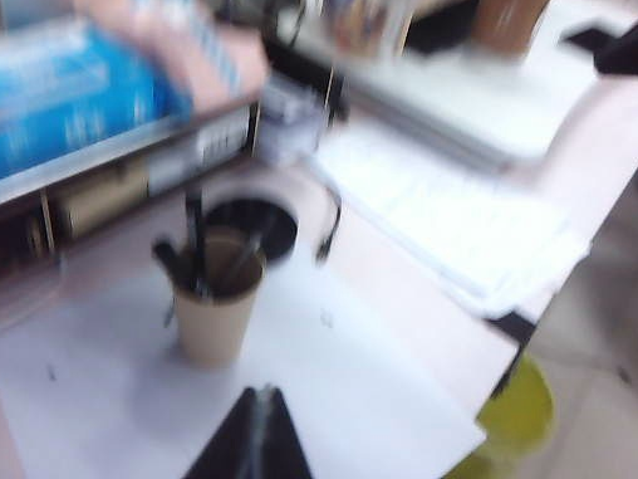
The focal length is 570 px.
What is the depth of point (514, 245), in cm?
67.4
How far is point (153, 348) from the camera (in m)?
0.489
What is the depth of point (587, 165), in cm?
85.1
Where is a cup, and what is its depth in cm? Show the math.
Pixel: (211, 322)
Edges: (193, 363), (233, 232)
Apparent span = sqrt((233 - 193)**2 + (363 - 232)**2) = 137 px
True span ~ 11.5 cm
Depth = focal length * true span / apparent span = 570 * 11.5 / 137 = 47.8 cm
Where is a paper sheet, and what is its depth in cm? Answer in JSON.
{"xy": [495, 243], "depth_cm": 67.2}
